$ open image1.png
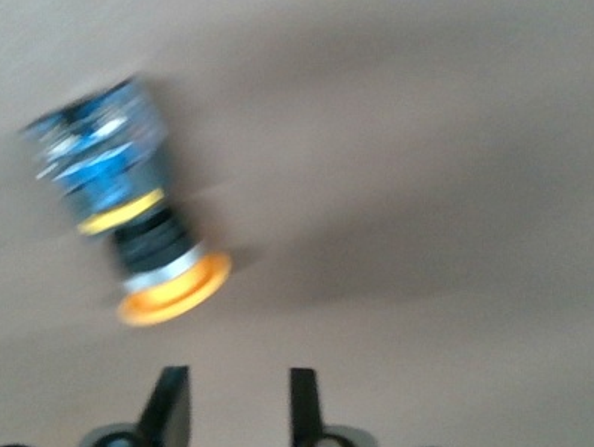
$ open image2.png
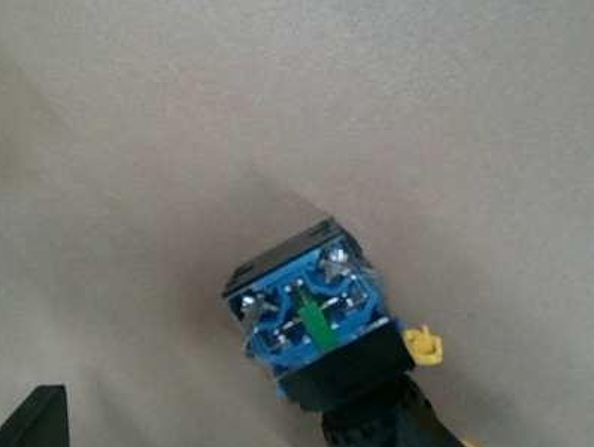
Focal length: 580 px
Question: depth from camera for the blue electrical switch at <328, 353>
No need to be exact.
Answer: 137 mm.

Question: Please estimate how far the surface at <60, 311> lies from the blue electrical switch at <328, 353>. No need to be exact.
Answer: 85 mm.

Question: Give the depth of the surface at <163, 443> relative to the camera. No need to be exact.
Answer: 178 mm.

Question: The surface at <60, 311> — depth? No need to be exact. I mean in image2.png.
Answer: 171 mm.

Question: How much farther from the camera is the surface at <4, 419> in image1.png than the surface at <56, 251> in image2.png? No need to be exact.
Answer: 79 mm.

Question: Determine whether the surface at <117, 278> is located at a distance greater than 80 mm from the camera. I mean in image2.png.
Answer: Yes.

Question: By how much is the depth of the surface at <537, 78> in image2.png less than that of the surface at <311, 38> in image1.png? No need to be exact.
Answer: 46 mm.

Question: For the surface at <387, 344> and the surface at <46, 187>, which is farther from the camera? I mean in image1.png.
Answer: The surface at <387, 344>.

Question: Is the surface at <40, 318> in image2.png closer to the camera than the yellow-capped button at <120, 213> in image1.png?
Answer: Yes.

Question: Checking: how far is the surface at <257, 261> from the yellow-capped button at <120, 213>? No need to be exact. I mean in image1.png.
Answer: 58 mm.

